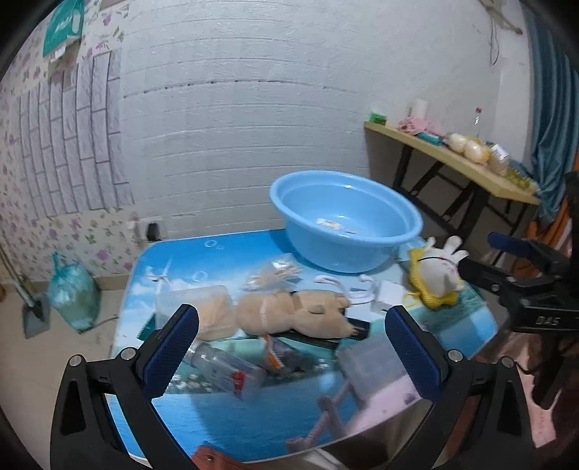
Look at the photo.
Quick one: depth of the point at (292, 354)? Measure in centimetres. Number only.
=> 20
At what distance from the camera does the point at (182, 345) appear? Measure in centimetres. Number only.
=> 9
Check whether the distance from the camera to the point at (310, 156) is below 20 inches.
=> no
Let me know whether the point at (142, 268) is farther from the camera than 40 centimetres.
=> no
